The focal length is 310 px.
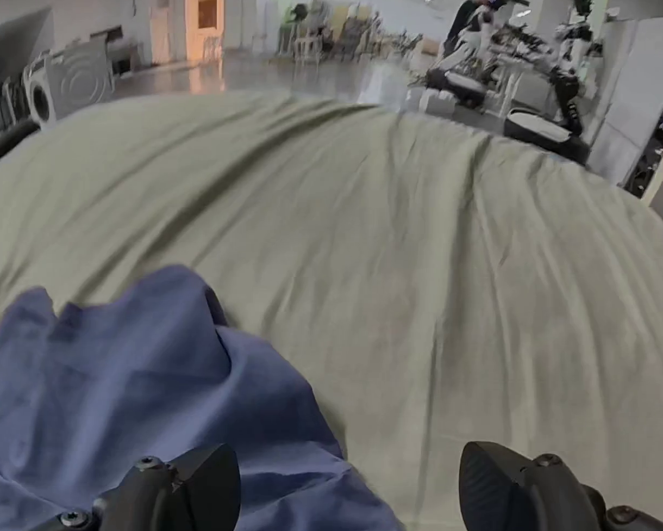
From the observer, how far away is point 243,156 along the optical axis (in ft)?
1.249

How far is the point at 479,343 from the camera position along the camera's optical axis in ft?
0.660

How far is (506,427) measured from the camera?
6.14 inches

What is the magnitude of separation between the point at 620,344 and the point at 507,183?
272 mm

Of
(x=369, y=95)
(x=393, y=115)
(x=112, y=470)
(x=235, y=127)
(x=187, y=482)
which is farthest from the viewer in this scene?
(x=369, y=95)

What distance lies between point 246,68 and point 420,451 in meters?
4.673

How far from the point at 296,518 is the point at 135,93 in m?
4.628

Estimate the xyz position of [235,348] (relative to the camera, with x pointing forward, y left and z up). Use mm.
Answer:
(171, 57, -47)

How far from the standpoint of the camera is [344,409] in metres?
0.164

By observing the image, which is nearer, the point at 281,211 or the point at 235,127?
the point at 281,211

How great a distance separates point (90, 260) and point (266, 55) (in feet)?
18.226

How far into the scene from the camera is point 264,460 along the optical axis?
0.138 meters

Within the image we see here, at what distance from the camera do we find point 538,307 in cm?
23.1

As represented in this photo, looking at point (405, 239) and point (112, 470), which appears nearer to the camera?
point (112, 470)

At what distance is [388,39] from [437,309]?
248.25 inches

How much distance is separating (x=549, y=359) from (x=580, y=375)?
0.034 metres

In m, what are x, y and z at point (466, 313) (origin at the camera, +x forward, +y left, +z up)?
(0.221, -0.104, -0.035)

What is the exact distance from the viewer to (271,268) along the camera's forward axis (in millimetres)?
241

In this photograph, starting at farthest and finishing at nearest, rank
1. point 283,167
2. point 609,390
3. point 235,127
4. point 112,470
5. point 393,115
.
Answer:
point 393,115, point 235,127, point 283,167, point 609,390, point 112,470

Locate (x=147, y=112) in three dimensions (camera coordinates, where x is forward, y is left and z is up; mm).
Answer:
(572, 413, 356)

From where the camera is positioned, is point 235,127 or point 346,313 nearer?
point 346,313

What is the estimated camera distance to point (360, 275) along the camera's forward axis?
241 mm

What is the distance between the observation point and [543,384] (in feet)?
0.584
